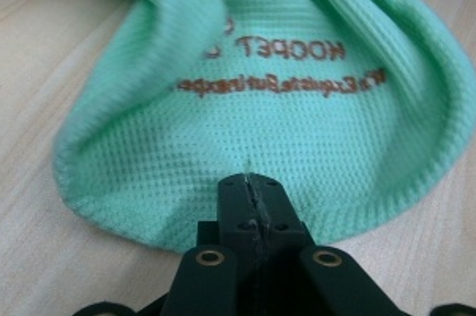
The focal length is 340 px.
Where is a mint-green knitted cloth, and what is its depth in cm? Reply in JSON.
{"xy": [306, 89], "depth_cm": 11.4}
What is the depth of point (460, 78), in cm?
10.3
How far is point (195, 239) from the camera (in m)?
0.092
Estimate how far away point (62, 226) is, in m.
0.108
